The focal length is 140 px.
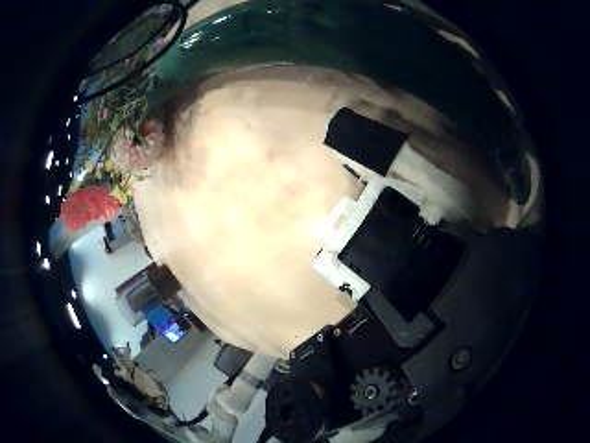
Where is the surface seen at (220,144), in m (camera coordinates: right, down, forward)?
(-0.052, -0.054, 0.087)

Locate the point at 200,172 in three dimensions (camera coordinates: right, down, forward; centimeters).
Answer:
(-8.2, -4.1, 10.8)

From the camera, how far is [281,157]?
0.074m

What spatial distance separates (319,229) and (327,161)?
0.038 metres

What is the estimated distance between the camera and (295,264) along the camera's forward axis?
3.86 inches

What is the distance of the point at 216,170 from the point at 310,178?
0.075 m

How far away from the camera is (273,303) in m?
0.133

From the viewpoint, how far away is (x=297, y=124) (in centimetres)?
6.3

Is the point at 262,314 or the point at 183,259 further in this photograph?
the point at 183,259

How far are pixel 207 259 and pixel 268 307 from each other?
0.099 metres

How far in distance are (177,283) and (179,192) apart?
0.452 metres

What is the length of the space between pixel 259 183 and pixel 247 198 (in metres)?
0.015

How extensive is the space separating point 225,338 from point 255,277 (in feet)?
2.135

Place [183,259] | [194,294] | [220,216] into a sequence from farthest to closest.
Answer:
[194,294]
[183,259]
[220,216]

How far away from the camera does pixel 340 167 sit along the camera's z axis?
0.063 m

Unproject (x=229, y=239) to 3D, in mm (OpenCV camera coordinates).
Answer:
(-57, 19, 121)

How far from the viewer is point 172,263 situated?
296 millimetres

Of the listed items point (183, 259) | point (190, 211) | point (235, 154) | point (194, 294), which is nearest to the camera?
point (235, 154)

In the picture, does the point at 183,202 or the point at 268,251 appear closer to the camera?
the point at 268,251

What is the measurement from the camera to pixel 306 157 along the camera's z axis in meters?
0.068

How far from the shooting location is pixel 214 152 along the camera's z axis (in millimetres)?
92

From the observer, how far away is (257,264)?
117mm
